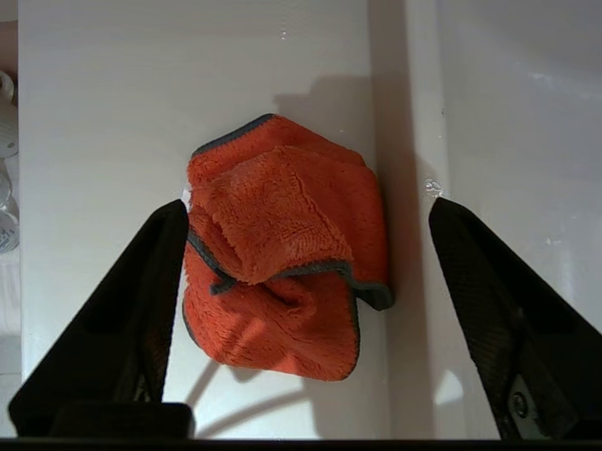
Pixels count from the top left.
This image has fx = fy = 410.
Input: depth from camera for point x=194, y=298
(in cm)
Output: Close to 21.4 cm.
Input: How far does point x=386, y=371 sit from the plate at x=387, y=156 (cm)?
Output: I can't find the plate in this picture.
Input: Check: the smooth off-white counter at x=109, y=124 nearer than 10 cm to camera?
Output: No
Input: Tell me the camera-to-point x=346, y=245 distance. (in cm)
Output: 16.9 cm from the camera.
